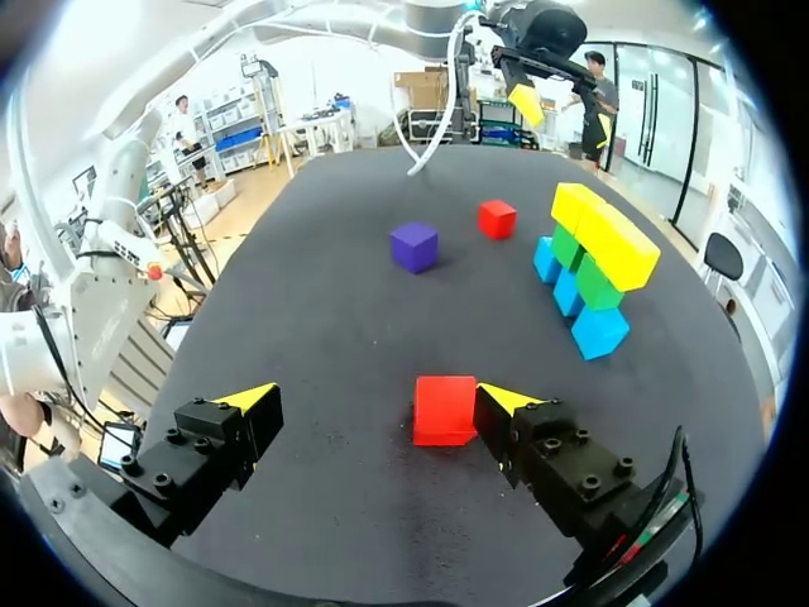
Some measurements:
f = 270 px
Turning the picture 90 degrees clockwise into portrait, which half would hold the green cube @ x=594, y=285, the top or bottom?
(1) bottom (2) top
1
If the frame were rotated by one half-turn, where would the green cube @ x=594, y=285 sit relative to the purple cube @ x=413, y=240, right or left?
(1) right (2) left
2
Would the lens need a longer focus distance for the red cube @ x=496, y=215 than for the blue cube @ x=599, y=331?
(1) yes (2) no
1
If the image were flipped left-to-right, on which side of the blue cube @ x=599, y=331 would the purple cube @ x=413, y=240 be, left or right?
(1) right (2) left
1
